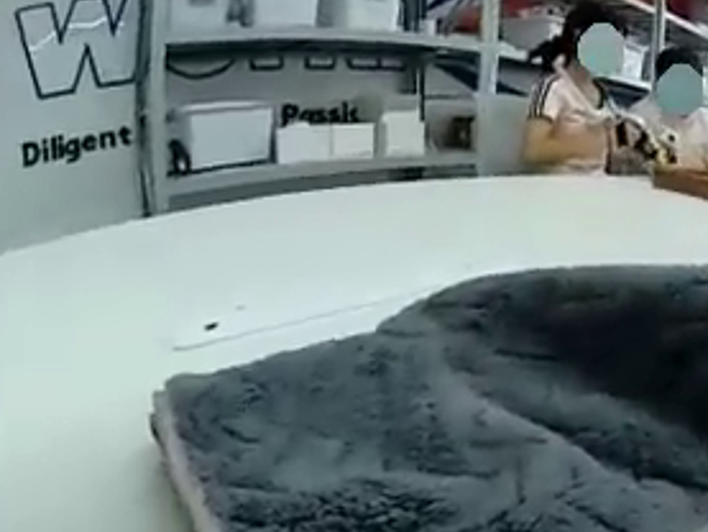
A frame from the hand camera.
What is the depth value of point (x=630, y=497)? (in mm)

145 mm from the camera.

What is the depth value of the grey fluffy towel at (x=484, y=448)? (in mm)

170 mm from the camera.

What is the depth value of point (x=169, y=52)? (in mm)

2273 mm from the camera.

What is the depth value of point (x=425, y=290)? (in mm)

428 mm from the camera.

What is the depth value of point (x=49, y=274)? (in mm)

599 mm from the camera.

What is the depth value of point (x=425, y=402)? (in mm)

200 mm from the camera.

